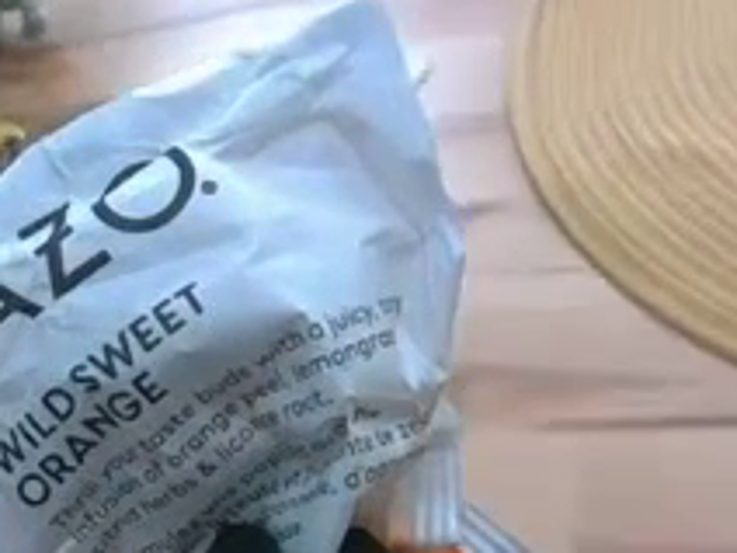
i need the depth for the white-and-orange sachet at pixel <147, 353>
3.9 in

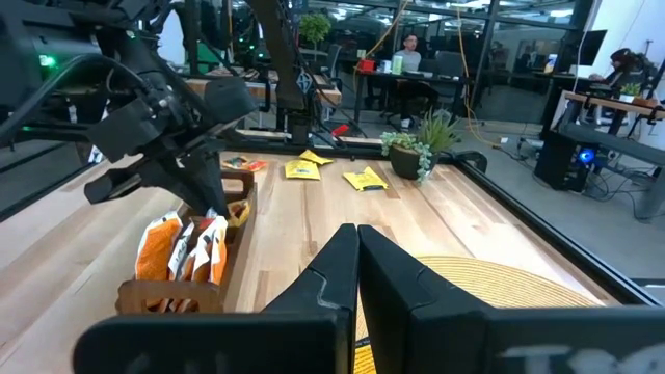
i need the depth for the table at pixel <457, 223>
20.5 in

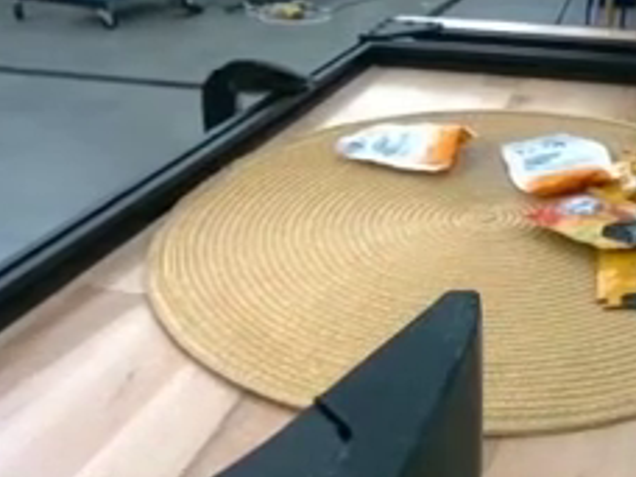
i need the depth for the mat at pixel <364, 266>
17.9 in

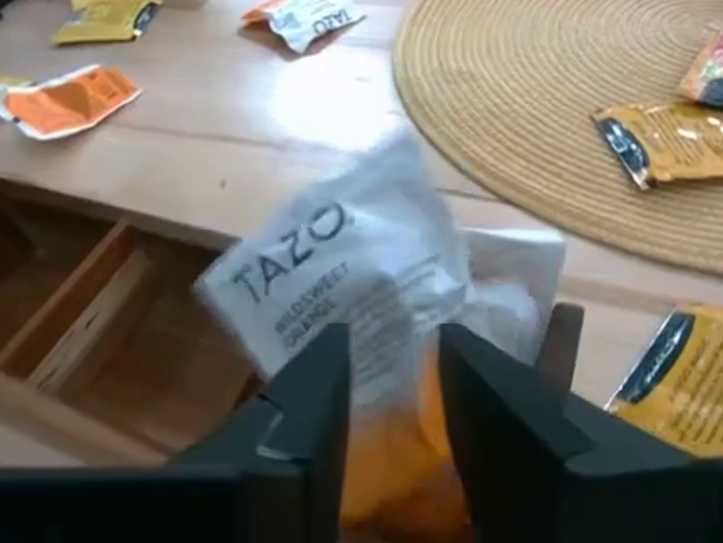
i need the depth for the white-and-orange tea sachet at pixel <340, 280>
4.5 in

